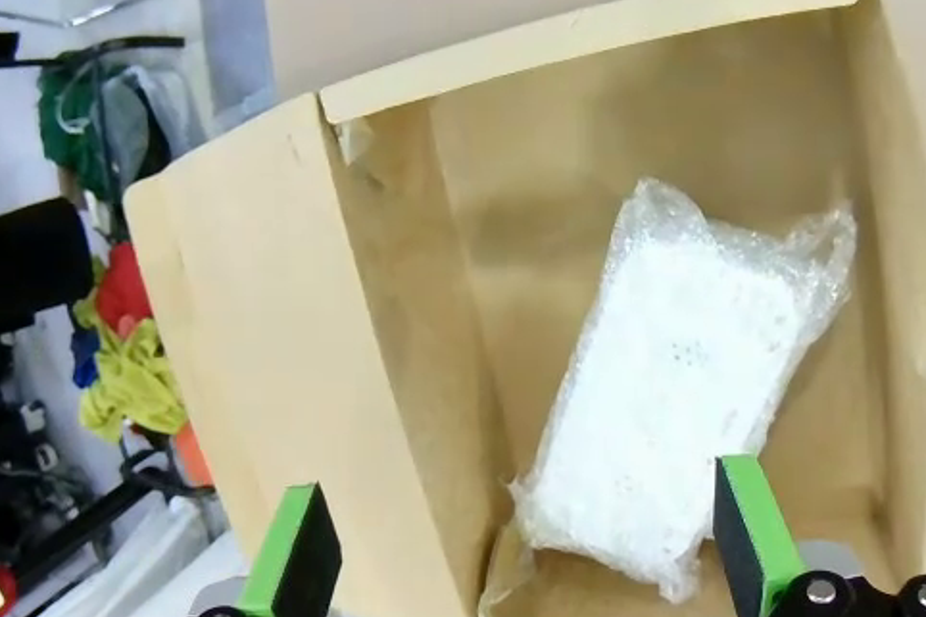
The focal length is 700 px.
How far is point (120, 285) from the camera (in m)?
1.316
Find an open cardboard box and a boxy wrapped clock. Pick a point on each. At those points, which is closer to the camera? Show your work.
Open cardboard box: pixel (317, 377), depth ≈ 27.9 cm
Boxy wrapped clock: pixel (671, 385), depth ≈ 25.0 cm
Depths: 25.0 < 27.9
Answer: boxy wrapped clock
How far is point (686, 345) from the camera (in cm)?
24.4
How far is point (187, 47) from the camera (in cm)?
139.0
